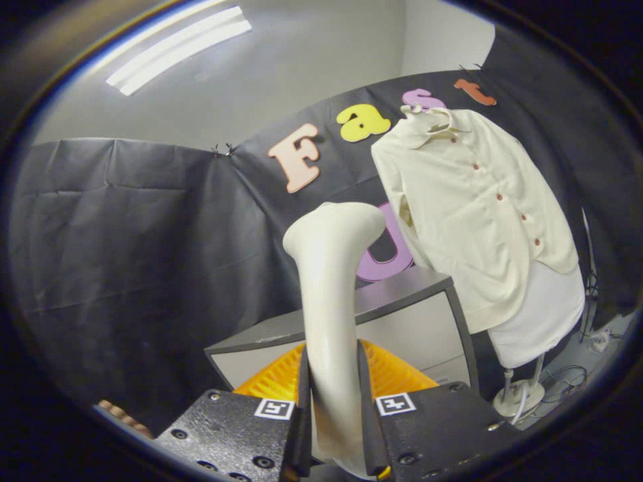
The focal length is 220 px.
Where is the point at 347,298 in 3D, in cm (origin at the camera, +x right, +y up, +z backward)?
(1.6, -4.1, -13.3)

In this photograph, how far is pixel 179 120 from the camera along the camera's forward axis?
3.507 ft

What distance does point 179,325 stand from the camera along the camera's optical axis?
488 mm

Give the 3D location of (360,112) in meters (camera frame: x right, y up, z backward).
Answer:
(0.168, 0.696, -0.851)

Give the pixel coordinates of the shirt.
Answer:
[477,215]

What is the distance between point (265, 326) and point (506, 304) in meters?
0.576

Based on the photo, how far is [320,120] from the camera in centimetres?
91.8

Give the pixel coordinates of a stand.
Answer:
(516, 394)

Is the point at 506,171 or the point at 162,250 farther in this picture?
the point at 162,250

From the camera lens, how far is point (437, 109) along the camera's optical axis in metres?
0.470

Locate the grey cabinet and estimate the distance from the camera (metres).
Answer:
(369, 315), 0.287 metres

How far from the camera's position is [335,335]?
11.7cm

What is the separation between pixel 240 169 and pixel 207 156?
0.194 metres

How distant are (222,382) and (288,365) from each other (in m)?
0.603

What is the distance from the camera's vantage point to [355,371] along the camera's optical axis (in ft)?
0.345

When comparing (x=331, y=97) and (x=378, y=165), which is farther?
(x=331, y=97)

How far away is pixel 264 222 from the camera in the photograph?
882 mm

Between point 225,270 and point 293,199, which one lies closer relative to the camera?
point 225,270

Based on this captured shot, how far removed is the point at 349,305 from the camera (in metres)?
0.131

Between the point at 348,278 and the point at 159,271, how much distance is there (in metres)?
0.632
